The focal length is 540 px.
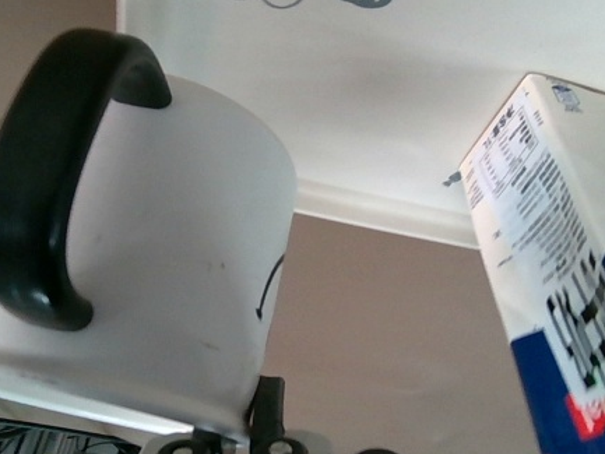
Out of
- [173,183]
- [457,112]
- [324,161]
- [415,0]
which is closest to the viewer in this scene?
[173,183]

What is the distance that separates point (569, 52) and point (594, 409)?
15.9 centimetres

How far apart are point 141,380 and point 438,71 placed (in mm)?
212

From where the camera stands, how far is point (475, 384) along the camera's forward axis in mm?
530

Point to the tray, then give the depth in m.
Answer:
[500,44], 0.252 m

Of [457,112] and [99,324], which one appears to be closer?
[99,324]

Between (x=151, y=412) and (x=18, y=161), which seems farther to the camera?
(x=151, y=412)

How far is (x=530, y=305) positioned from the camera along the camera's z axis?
0.783 ft

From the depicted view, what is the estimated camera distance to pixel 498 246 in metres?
0.267

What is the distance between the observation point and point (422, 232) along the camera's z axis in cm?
34.7

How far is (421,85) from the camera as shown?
27.2 cm

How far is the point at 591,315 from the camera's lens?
204mm

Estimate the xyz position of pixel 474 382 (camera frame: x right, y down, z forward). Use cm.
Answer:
(16.2, 14.7, 52.4)

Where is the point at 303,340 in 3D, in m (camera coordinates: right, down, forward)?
(0.001, 0.099, 0.478)

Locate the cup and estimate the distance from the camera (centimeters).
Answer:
(165, 268), 12.3 centimeters

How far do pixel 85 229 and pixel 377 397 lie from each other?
49.6 centimetres

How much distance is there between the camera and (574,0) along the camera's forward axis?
0.770ft

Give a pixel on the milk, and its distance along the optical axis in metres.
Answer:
(598,326), 0.199 metres

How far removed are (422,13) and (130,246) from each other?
7.21 inches

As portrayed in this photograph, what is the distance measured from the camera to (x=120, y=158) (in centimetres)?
12.6
